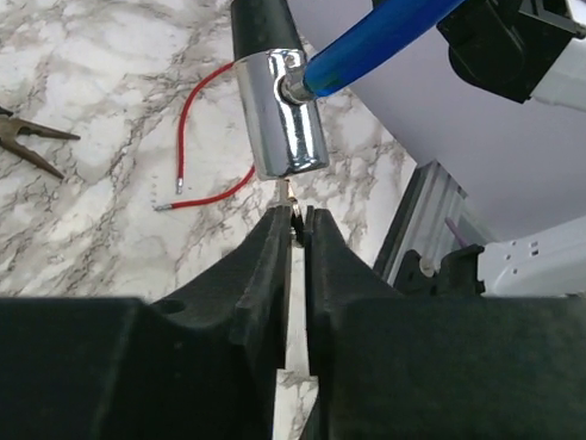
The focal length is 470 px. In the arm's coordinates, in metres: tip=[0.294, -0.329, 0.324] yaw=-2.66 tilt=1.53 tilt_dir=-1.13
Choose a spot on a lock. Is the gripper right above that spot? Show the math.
Lock: at (279, 112)
Spot straight below the gripper: (54, 378)
Gap right in the image ≈ -0.020 m (measured in the arm's xy plane; from this camera angle, the point appears right of the landing spot)
Gap up in the image ≈ 0.022 m
Image right, in the arm's axes = (cos(yaw), sin(yaw)) = (cos(-2.66), sin(-2.66)) = (-0.886, -0.463)
Image up, in the arm's axes = (-sin(yaw), cos(yaw)) = (0.463, -0.886)
Move = gap right × image right + gap up × image up = -0.020 × (-0.886, -0.463) + 0.022 × (0.463, -0.886) = (0.028, -0.010) m
Target = tip + move = (0.294, -0.329) + (0.028, -0.010) = (0.322, -0.339) m
Length of the move = √(0.028² + (-0.010)²) = 0.030 m
Lined up (within 0.02 m)? 0.030 ≥ 0.02, so no
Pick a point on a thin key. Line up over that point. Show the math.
Thin key: at (291, 208)
Spot straight below the gripper: (54, 378)
Gap right in the image ≈ -0.006 m (measured in the arm's xy plane; from this camera angle, the point appears right of the landing spot)
Gap up in the image ≈ 0.000 m
Image right, in the arm's axes = (cos(yaw), sin(yaw)) = (cos(-2.66), sin(-2.66)) = (-0.886, -0.463)
Image up, in the arm's axes = (-sin(yaw), cos(yaw)) = (0.463, -0.886)
Move = gap right × image right + gap up × image up = -0.006 × (-0.886, -0.463) + 0.000 × (0.463, -0.886) = (0.005, 0.003) m
Target = tip + move = (0.294, -0.329) + (0.005, 0.003) = (0.299, -0.326) m
Length of the move = √(0.005² + 0.003²) = 0.006 m
Lined up before the move (within 0.02 m)? 0.006 < 0.02, so yes
